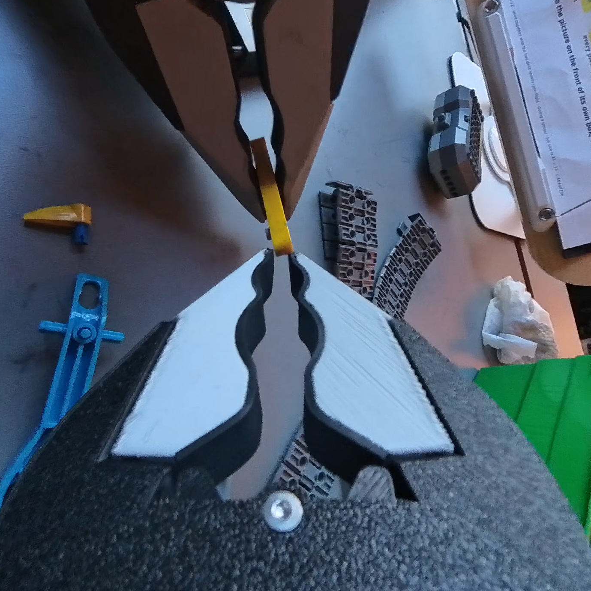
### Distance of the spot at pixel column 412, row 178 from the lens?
The camera is 32 centimetres from the spot at pixel column 412, row 178.

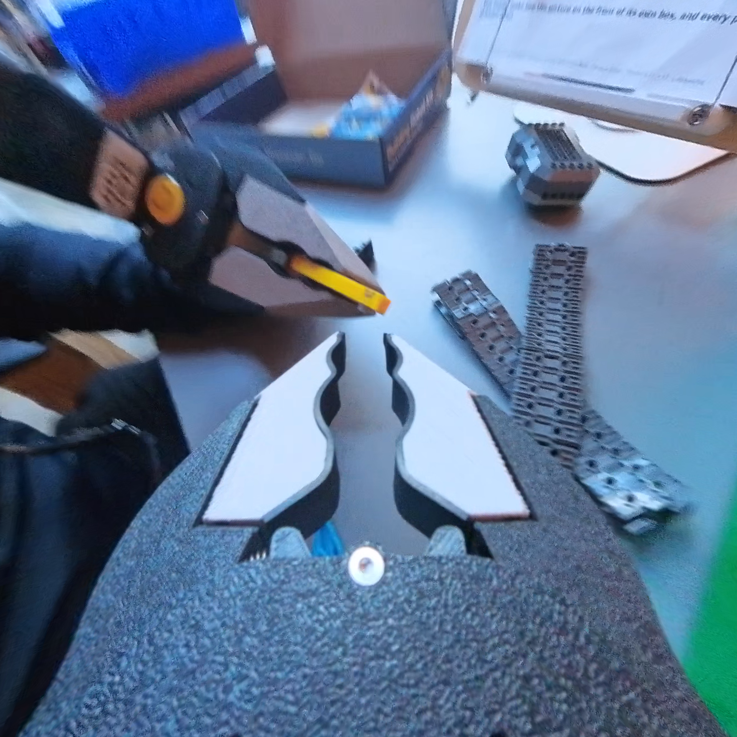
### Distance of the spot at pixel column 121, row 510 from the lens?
The camera is 30 centimetres from the spot at pixel column 121, row 510.

